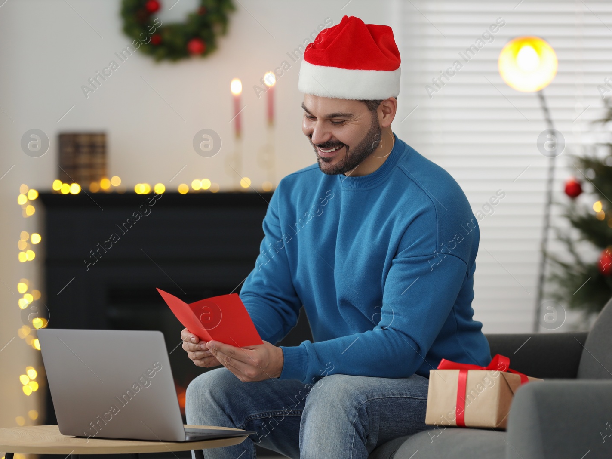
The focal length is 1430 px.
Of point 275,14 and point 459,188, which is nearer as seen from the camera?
point 459,188

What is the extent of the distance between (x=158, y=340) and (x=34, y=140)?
383 centimetres

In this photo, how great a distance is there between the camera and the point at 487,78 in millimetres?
6418

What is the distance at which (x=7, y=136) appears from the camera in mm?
5841

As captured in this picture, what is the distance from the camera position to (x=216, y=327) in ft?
8.12

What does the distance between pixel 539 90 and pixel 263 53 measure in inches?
48.4

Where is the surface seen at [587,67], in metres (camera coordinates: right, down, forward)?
(1.29, -0.74, 6.57)

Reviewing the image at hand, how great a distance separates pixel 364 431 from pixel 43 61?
3749 millimetres

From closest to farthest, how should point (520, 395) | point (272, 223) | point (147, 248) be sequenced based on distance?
point (520, 395), point (272, 223), point (147, 248)

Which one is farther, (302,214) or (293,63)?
(293,63)

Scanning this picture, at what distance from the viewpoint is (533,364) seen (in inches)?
136

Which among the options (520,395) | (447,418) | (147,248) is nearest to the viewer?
(520,395)

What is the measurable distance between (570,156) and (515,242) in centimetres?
58

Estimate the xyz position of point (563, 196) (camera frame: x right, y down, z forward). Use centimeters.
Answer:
(116, -15, 645)

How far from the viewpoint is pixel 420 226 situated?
9.33ft

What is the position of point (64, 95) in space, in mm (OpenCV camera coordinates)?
(-997, -552, 5882)

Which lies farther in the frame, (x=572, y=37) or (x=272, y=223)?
(x=572, y=37)

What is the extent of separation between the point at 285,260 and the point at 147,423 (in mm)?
1197

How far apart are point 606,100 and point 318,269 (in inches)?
118

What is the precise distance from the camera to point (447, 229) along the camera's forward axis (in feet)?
9.26

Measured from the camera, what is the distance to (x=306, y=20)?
6.13m

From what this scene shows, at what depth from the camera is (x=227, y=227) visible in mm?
5658

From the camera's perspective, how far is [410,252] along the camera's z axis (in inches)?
111
